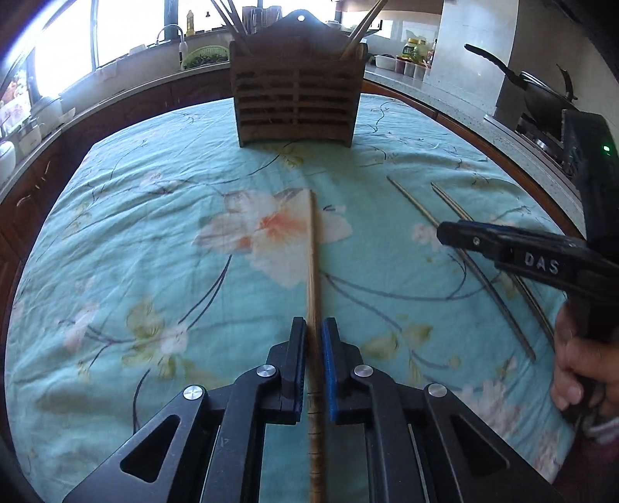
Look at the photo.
Along the viewing direction, how far away is the tablecloth seen at (155, 232)?
A: 11.5 cm
B: 16.9 cm
C: 24.9 cm
D: 7.9 cm
Answer:
B
From the camera's point of view, is the slatted wooden utensil holder seen at (296, 101) or the wooden chopstick seen at (312, 255) farther away?
A: the slatted wooden utensil holder
B: the wooden chopstick
Answer:
A
Please tell me the depth of the spot at pixel (507, 262) as seen from the camera.
A: 2.4 cm
B: 10.1 cm
C: 6.3 cm
D: 3.9 cm
Answer:
B
Depth estimate for the spot at pixel (134, 399), please.
A: 74.5 cm
B: 9.3 cm
C: 18.6 cm
D: 37.2 cm
Answer:
B
